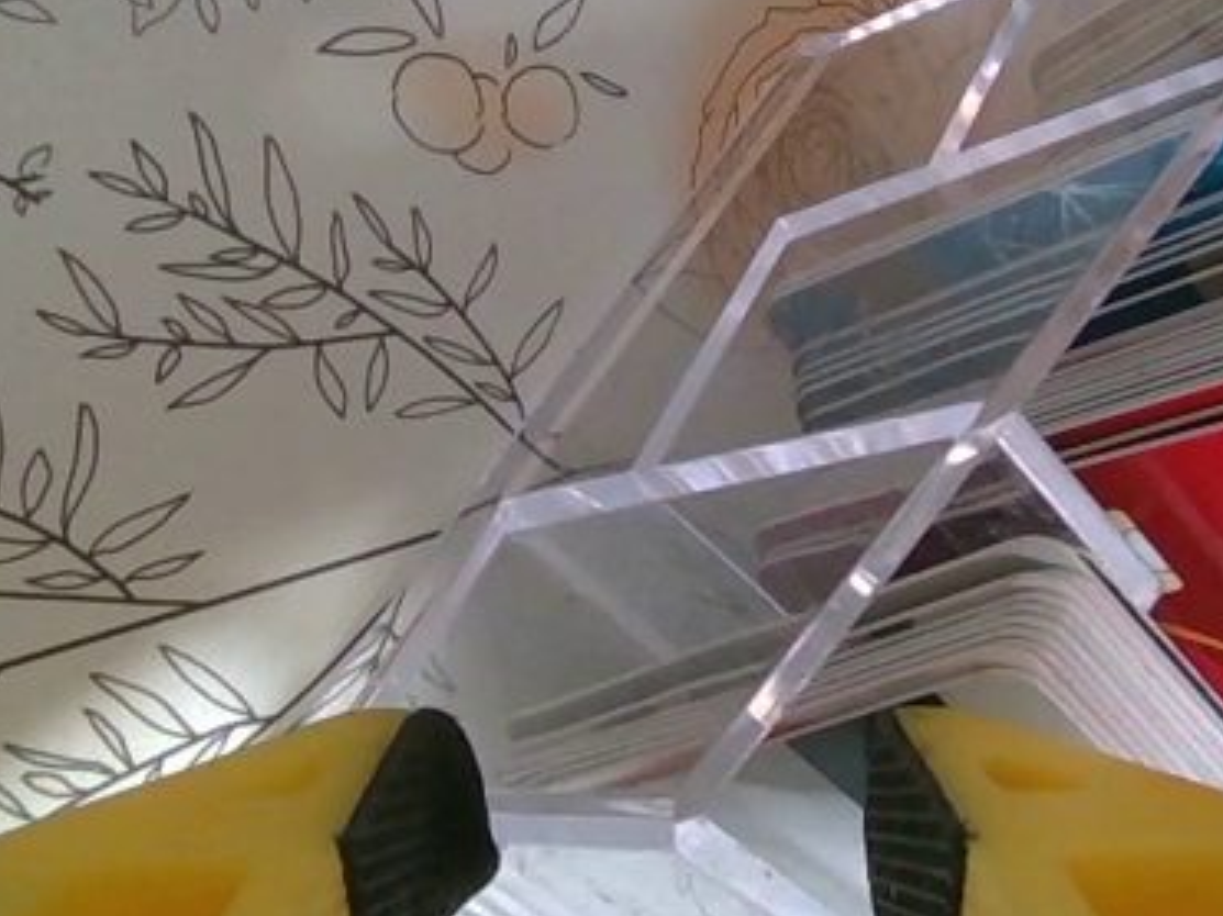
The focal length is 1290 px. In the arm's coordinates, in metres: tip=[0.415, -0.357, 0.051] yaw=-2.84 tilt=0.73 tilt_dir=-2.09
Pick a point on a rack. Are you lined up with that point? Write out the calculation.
Rack: pixel (881, 261)
Going straight down, the gripper lands at: (516, 699)
Error right in the picture ≈ 0.026 m
Error up in the picture ≈ 0.037 m
Picture right, in the arm's axes = (cos(yaw), sin(yaw)) = (cos(-2.84), sin(-2.84)) = (-0.955, -0.297)
Picture up, in the arm's axes = (-sin(yaw), cos(yaw)) = (0.297, -0.955)
Move = error right × picture right + error up × picture up = 0.026 × (-0.955, -0.297) + 0.037 × (0.297, -0.955) = (-0.014, -0.043) m
New position = tip + move = (0.415, -0.357) + (-0.014, -0.043) = (0.401, -0.400) m
Distance to move = √((-0.014)² + (-0.043)²) = 0.045 m
Lined up (within 0.02 m)? 0.045 ≥ 0.02, so no
